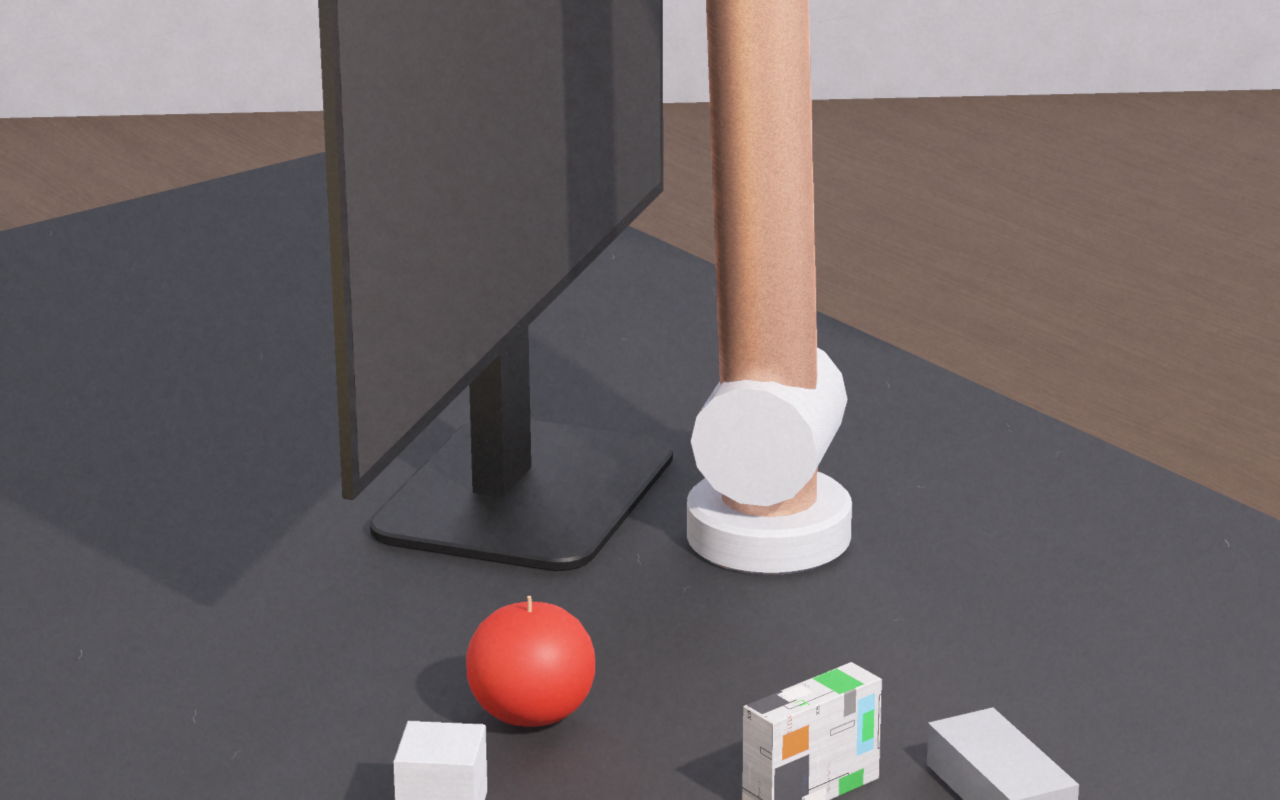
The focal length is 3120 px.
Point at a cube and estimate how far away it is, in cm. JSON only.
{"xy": [441, 762], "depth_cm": 185.8}
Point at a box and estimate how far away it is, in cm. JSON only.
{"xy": [813, 737], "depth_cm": 187.9}
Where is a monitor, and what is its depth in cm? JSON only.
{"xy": [475, 247], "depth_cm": 213.1}
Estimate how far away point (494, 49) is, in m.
2.116
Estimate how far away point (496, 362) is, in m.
2.236
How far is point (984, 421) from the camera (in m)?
2.421
